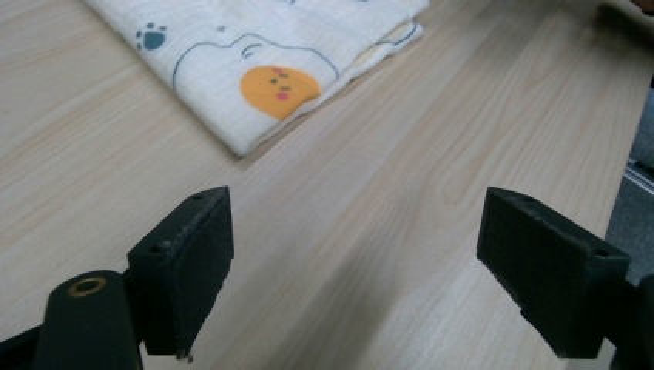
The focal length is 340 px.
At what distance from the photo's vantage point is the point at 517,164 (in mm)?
174

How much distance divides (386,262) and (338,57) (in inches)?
4.09

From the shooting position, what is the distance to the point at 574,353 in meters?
0.067

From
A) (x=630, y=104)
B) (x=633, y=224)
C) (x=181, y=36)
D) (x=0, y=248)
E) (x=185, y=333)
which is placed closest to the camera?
(x=185, y=333)

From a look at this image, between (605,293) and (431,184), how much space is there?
9.8 centimetres

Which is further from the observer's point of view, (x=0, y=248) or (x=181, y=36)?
(x=181, y=36)

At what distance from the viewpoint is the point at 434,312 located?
0.133 m

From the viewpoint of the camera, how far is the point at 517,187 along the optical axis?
0.549ft

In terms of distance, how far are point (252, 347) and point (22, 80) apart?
15.3cm

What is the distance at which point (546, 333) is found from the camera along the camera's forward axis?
72 millimetres

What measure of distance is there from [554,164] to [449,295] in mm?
101

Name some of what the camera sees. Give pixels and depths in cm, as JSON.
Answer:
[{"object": "cloth", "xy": [255, 70], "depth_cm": 15.8}]

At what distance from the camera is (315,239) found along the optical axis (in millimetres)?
137

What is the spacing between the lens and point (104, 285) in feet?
0.201

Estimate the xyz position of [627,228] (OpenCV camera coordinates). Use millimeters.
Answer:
(905, 132, 1003)

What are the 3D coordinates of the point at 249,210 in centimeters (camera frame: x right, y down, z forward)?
(-3.2, 1.0, 13.8)

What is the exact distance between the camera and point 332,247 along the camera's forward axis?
137 mm

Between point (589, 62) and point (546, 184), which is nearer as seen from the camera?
point (546, 184)
